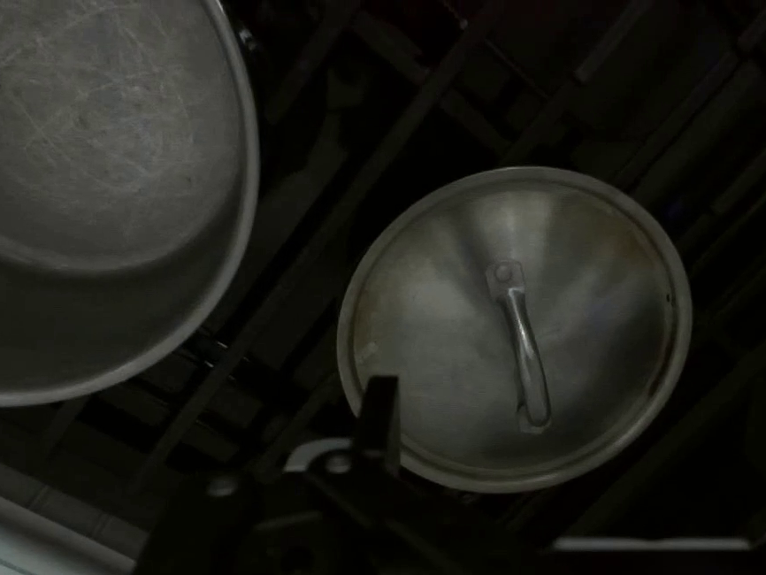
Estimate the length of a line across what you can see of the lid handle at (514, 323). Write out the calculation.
Real size ≈ 8.9 cm
Opposite edges: (501, 261), (538, 433)
Size in the image = √((538 - 501)² + (433 - 261)²) = 176 px
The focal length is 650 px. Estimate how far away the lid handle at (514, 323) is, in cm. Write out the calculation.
Depth = focal length × real size / size in the image = 650 × 8.9 / 176 = 32.9 cm
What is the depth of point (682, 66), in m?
0.310
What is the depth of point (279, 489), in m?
0.116
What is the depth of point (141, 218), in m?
0.302
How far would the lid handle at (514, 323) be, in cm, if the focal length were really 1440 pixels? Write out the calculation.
Depth = focal length × real size / size in the image = 1440 × 8.9 / 176 = 72.8 cm
